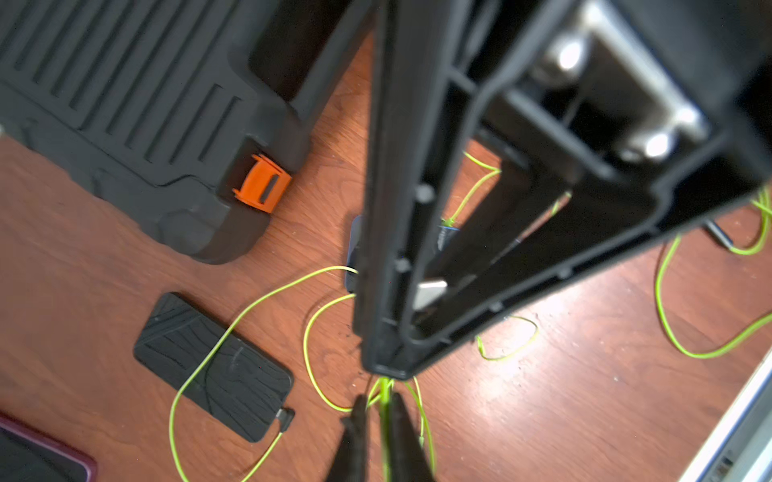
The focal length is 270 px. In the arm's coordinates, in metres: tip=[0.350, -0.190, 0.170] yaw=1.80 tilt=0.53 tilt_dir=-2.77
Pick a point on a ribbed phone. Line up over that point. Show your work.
Ribbed phone: at (213, 367)
Where the gripper would land: (395, 316)
Error right in the image ≈ -0.174 m
Error up in the image ≈ -0.047 m
Image right, in the arm's axes = (cos(yaw), sin(yaw)) = (cos(1.80), sin(1.80)) = (-0.227, 0.974)
Image up, in the arm's axes = (-sin(yaw), cos(yaw)) = (-0.974, -0.227)
Move = error right × image right + error up × image up = -0.174 × (-0.227, 0.974) + (-0.047) × (-0.974, -0.227) = (0.085, -0.159) m
New position = tip + move = (0.350, -0.190) + (0.085, -0.159) = (0.435, -0.349) m
Distance to move = √(0.085² + (-0.159)²) = 0.180 m
Lined up to begin with (within 0.02 m)? 0.180 ≥ 0.02, so no
